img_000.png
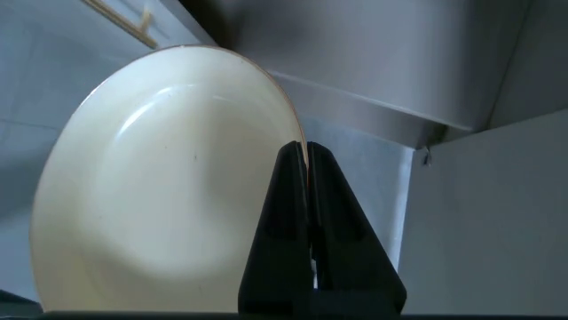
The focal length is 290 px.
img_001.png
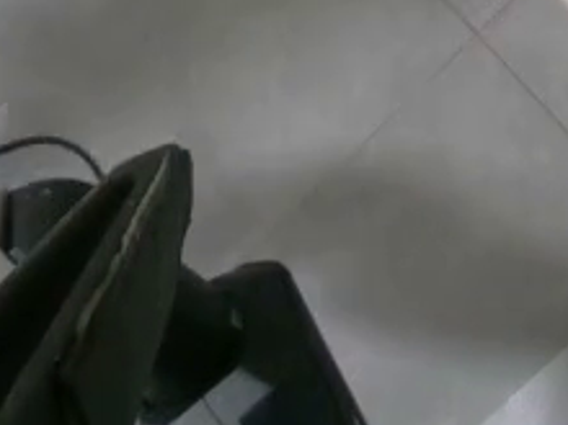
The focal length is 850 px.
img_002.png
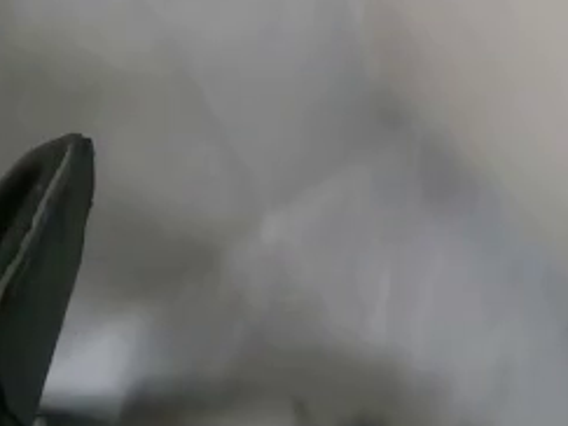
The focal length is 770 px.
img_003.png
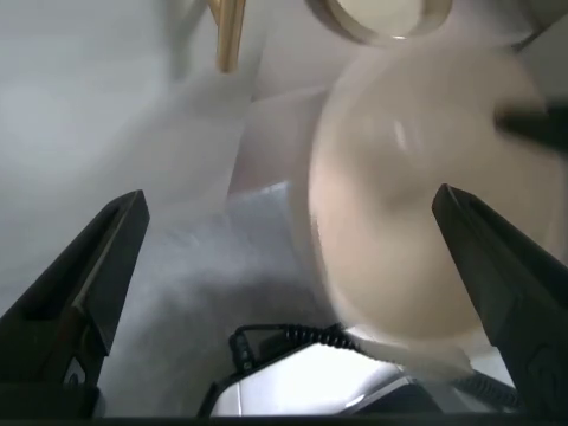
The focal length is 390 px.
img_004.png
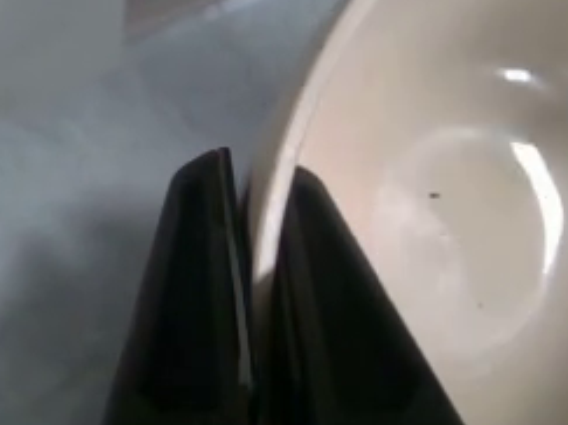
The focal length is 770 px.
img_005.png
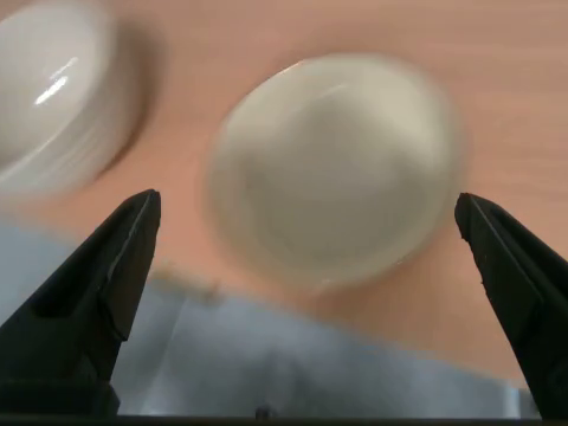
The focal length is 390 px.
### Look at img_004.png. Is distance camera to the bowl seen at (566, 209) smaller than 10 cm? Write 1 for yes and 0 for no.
0

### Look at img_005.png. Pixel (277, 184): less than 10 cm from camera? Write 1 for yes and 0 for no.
0

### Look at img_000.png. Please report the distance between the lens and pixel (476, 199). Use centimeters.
34.5 cm.

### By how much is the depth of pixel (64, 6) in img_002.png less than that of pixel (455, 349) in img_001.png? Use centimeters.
17.3 cm.

